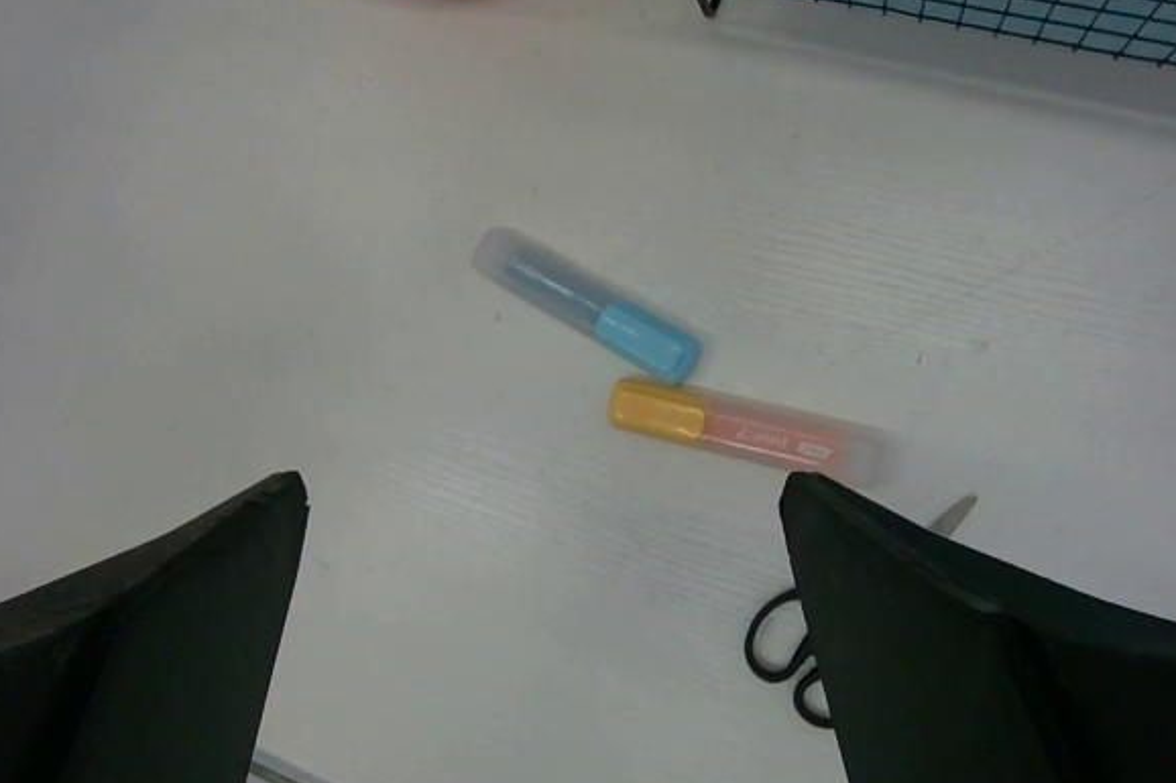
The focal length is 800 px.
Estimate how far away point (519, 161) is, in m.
0.39
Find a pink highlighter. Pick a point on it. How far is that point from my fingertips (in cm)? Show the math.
Where the fingertips would meet: pixel (540, 497), depth ≈ 14.9 cm
Pink highlighter: pixel (755, 432), depth ≈ 34.2 cm
Forward = object depth − fingertip depth = 34.2 − 14.9 = 19.3 cm
Right of the fingertips ≈ 8.9 cm
Down from the fingertips ≈ 0.3 cm
Straight-line distance = √(forward² + right² + down²) = √(19.3² + 8.9² + 0.3²) = 21.3 cm
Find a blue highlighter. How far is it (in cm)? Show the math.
Position in the image: (521, 265)
Edges: (573, 326), (600, 281)
Size in pixels = √((600 − 573)² + (326 − 281)²) = 52 px
Actual size ≈ 2.5 cm
Depth = focal length × actual size ÷ size in pixels = 800 × 2.5 ÷ 52 = 38.5 cm
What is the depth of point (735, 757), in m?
0.35
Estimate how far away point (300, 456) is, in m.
0.44
